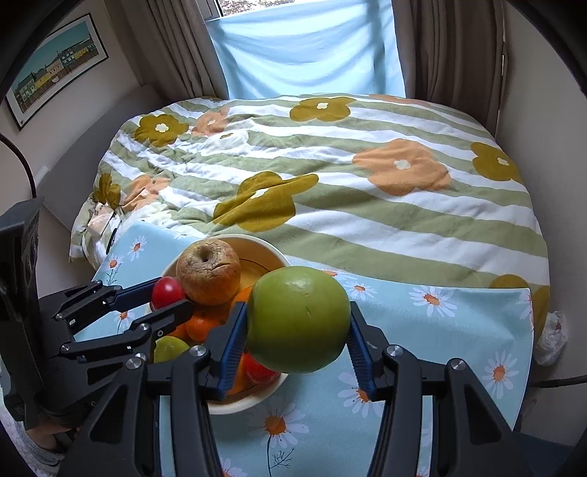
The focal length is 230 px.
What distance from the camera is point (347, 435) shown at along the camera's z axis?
0.505 feet

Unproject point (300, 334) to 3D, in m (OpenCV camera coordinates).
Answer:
(0.003, 0.037, 0.096)

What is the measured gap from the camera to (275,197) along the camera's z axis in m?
0.561

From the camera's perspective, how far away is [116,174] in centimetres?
80.8

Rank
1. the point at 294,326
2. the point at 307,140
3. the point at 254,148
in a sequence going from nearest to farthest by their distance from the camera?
the point at 294,326 → the point at 307,140 → the point at 254,148

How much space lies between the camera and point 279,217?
0.543 m

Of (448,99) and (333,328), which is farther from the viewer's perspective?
(448,99)

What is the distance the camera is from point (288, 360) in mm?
98

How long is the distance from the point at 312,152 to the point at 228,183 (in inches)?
11.29

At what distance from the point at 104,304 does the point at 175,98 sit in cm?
165.4

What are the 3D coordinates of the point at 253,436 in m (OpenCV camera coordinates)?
(-0.042, 0.188, 0.168)

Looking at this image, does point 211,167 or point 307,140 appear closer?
point 307,140

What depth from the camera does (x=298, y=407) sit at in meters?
0.179

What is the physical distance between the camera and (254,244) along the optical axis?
0.823 ft

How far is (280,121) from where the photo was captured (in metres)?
0.815

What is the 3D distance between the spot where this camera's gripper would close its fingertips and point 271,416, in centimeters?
13.9

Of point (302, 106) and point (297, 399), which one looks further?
point (302, 106)

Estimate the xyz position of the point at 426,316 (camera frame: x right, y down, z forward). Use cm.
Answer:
(13.8, 6.8, 19.8)

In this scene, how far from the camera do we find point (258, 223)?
54.9cm

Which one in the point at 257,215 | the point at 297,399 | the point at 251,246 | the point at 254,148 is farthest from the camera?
the point at 254,148

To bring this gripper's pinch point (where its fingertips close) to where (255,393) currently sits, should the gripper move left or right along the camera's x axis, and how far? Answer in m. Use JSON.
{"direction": "left", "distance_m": 0.036}

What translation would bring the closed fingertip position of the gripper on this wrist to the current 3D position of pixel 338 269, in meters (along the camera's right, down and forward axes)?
(0.087, 0.001, 0.319)

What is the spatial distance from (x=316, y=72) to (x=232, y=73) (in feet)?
1.872

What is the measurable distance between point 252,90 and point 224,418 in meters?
1.649

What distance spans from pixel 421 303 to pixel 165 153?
1.174 m

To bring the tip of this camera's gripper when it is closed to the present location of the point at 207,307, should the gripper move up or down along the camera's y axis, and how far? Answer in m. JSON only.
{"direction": "down", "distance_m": 0.023}

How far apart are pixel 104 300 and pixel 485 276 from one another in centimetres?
59.3
